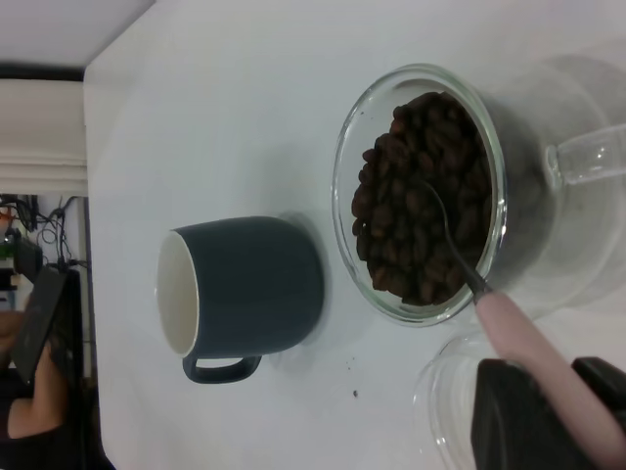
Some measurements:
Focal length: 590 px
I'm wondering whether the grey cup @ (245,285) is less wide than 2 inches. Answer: No
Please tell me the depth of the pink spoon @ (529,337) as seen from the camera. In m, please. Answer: Approx. 0.122 metres
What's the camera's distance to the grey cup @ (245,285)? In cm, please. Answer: Approx. 35.3 centimetres
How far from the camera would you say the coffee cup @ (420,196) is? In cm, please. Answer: Approx. 21.1 centimetres
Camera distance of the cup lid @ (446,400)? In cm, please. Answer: Approx. 30.3 centimetres
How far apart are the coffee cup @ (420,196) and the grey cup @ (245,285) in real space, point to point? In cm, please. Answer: Approx. 16.7 centimetres
